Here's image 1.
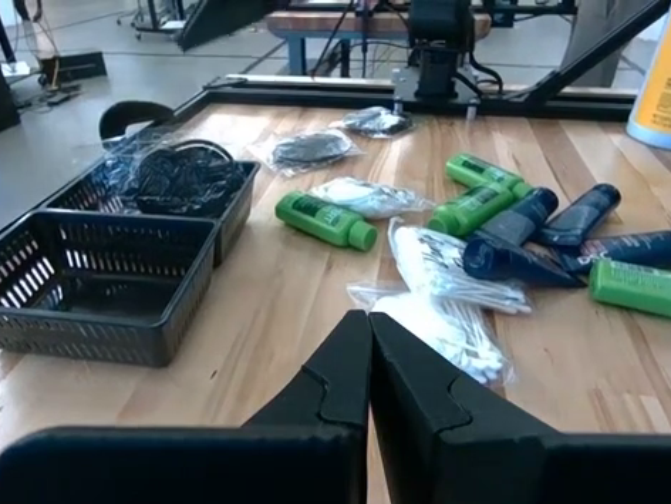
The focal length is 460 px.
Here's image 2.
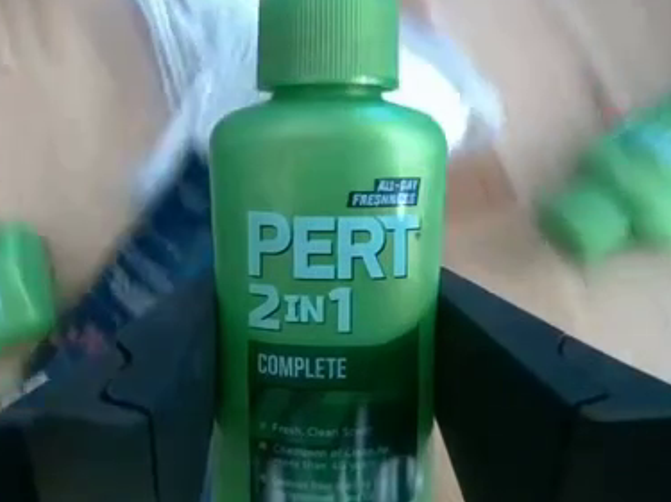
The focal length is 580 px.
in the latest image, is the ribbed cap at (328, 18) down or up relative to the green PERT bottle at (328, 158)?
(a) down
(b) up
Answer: b
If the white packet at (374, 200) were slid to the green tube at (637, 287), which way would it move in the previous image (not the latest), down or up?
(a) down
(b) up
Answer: a
